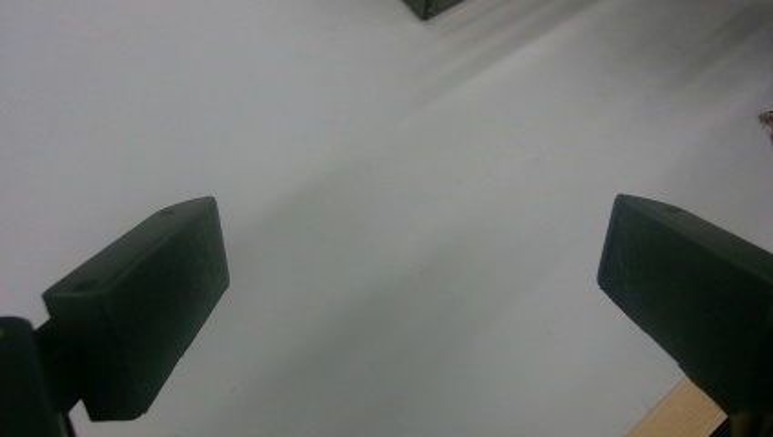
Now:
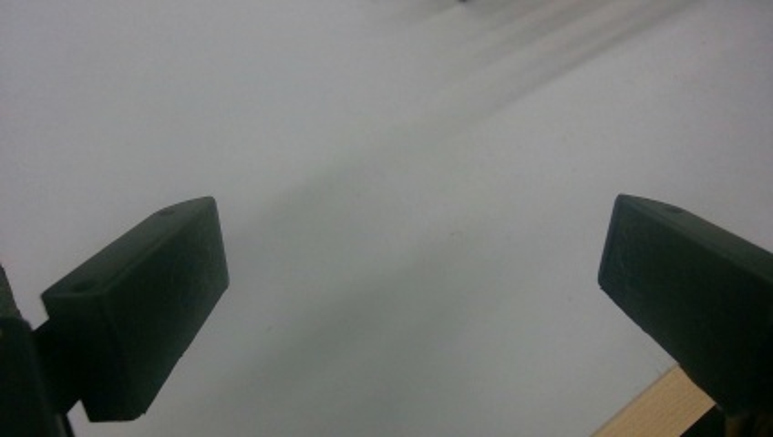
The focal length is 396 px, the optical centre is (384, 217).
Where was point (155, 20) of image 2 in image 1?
[102, 64]
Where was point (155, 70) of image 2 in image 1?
[103, 117]
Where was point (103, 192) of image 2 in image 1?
[48, 253]
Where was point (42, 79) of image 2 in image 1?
out of view
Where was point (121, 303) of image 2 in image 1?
on the gripper
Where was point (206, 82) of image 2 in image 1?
[157, 127]
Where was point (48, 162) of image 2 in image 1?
out of view
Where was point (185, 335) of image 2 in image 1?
on the gripper
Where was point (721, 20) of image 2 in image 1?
[693, 24]
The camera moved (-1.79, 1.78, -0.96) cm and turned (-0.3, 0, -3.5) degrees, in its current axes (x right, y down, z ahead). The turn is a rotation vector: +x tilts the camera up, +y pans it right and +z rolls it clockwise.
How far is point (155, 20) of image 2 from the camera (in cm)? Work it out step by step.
Match in image 1: (102, 64)
Lens distortion: small
With the camera's turn undone = (102, 64) rotated by (0.3, 0, 3.5) degrees = (111, 45)
Shift in x = 111 − 155 = -44 px
Pixels from centre = 111 − 384 = -273 px
Depth = (focal length × move right − pixels from centre × move ahead) / shift = (396 × (-1.79) − (-273) × (-0.96)) / (-44) = (-708.84 − 262.08) / (-44) = -970.92 / (-44) = 22.1 cm
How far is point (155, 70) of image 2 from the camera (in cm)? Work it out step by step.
Match in image 1: (103, 117)
Lens distortion: small
With the camera's turn undone = (103, 117) rotated by (0.3, 0, 3.5) degrees = (109, 98)
Shift in x = 109 − 155 = -46 px
Pixels from centre = 109 − 384 = -275 px
Depth = (focal length × move right − pixels from centre × move ahead) / shift = (396 × (-1.79) − (-275) × (-0.96)) / (-46) = (-708.84 − 264) / (-46) = -972.84 / (-46) = 21.1 cm
